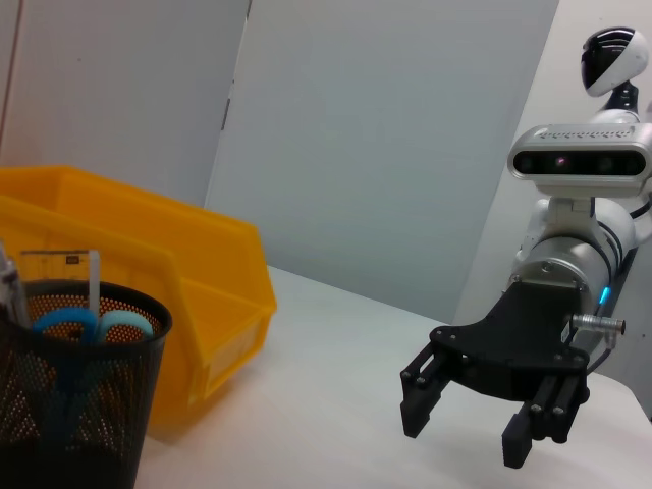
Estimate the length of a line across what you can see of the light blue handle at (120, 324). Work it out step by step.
Actual size ≈ 2.2 cm
Edge pixels: (98, 327), (147, 321)
Size in the image = √((147 - 98)² + (327 - 321)²) = 49 px
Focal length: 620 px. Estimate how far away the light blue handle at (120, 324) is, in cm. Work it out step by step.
Depth = focal length × actual size / size in the image = 620 × 2.2 / 49 = 27.8 cm
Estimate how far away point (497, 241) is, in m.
2.420
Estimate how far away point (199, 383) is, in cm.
38.9
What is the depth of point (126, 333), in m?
0.298
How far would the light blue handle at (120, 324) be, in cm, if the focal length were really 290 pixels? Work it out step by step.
Depth = focal length × actual size / size in the image = 290 × 2.2 / 49 = 13.0 cm
